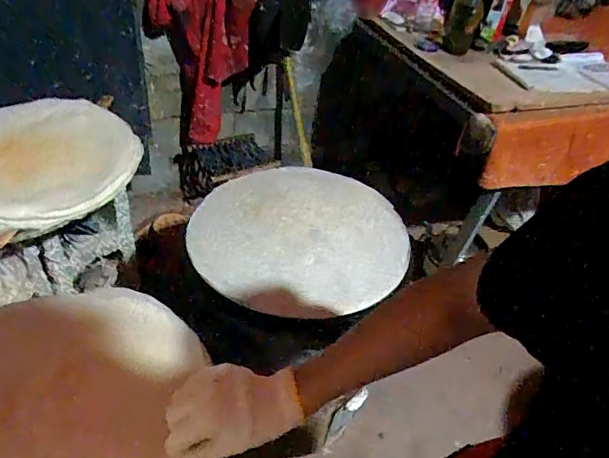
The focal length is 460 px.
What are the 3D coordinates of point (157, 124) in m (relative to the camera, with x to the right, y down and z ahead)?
(-0.590, -0.419, 1.863)

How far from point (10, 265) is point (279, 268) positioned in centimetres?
54.6

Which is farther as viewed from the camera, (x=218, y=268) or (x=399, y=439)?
(x=399, y=439)

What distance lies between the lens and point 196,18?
4.837ft

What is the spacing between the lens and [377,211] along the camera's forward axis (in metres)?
0.873

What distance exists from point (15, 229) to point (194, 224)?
0.283 m

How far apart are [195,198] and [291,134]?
610 millimetres

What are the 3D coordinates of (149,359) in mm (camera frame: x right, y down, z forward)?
(-194, 164, 572)

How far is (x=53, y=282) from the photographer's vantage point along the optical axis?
3.110ft

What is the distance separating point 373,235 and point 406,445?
0.869m

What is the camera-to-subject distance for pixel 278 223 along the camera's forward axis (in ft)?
2.589

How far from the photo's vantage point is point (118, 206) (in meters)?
1.002

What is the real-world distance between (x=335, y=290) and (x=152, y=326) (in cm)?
27.0

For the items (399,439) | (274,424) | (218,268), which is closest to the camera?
(274,424)

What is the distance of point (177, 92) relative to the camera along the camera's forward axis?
1831 millimetres

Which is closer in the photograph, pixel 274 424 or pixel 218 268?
pixel 274 424

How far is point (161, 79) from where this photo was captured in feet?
5.770

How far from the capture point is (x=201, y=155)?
190.2 cm

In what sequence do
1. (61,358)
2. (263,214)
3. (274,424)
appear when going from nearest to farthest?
1. (274,424)
2. (61,358)
3. (263,214)

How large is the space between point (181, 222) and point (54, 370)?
2.655 ft

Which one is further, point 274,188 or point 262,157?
point 262,157

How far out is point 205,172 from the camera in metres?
1.973

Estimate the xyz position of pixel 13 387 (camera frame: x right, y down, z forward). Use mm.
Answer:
(-342, 186, 535)
